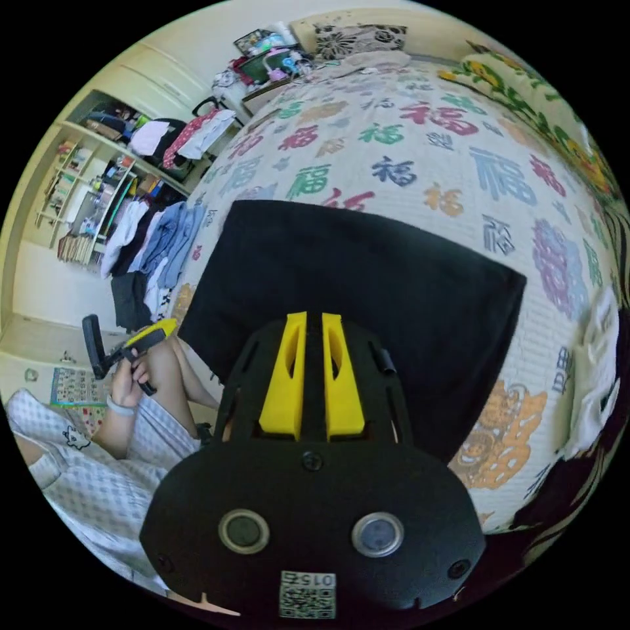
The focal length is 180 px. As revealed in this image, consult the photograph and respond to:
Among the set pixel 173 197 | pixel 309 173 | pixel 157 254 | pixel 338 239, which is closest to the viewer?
pixel 338 239

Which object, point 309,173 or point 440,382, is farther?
point 309,173

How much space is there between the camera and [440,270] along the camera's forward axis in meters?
0.19

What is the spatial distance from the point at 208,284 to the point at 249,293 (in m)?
0.14

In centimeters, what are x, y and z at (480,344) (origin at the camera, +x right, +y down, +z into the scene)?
(18.6, 2.8, 15.6)

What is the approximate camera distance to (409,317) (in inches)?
7.77

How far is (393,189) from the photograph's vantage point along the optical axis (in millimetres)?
232

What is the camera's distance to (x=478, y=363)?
0.510 feet

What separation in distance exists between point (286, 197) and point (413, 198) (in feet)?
0.78

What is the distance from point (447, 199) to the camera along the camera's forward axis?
0.20 metres

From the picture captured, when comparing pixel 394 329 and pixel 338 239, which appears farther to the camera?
pixel 338 239

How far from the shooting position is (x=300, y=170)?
0.32 m

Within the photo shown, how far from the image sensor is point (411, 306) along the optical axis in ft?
0.65

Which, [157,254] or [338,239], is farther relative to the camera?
[157,254]

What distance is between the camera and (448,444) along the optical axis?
154 mm

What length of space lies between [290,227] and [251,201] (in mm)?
151

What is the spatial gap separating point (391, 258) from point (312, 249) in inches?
4.69

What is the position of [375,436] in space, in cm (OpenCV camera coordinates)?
(2.1, 4.1, 5.5)

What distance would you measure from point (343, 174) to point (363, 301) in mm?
248

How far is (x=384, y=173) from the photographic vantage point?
0.24 m

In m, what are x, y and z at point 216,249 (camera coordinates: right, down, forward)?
(-0.236, -0.167, 0.380)

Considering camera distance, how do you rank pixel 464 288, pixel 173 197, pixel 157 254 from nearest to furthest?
pixel 464 288 → pixel 157 254 → pixel 173 197

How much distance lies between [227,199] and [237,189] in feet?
0.13
